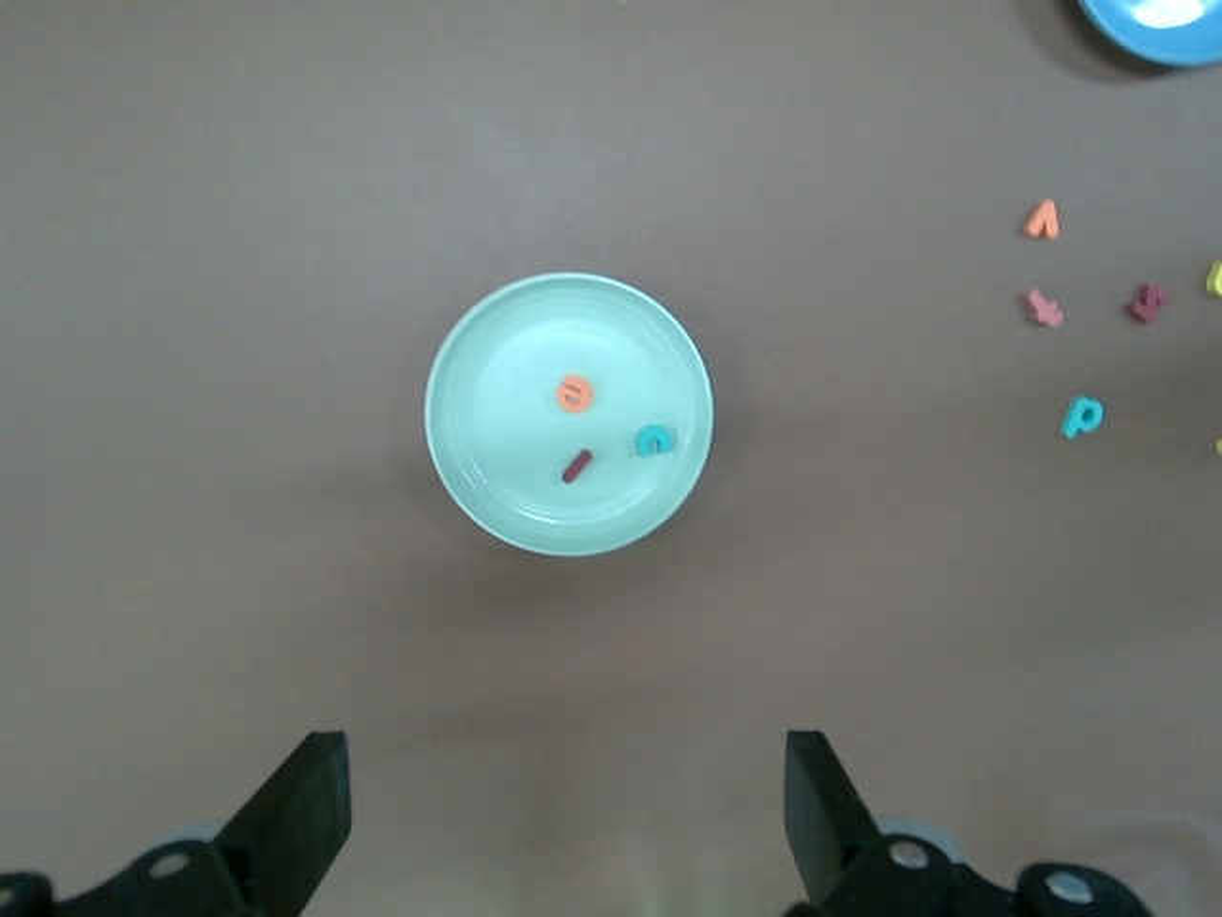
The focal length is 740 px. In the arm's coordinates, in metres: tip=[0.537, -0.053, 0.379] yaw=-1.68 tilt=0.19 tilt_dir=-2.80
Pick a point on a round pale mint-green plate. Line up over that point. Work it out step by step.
Round pale mint-green plate: pixel (503, 438)
Where the gripper would land: (557, 418)
Error right in the picture ≈ -0.040 m
Error up in the picture ≈ -0.012 m
Picture right, in the arm's axes = (cos(yaw), sin(yaw)) = (cos(-1.68), sin(-1.68)) = (-0.109, -0.994)
Picture up, in the arm's axes = (-sin(yaw), cos(yaw)) = (0.994, -0.109)
Move = error right · picture right + error up · picture up = -0.040 · (-0.109, -0.994) + (-0.012) · (0.994, -0.109) = (-0.008, 0.041) m
New position = tip + move = (0.537, -0.053) + (-0.008, 0.041) = (0.529, -0.012) m
Length of the move = √((-0.008)² + 0.041²) = 0.042 m
Lined up already (within 0.02 m)? 0.042 ≥ 0.02, so no
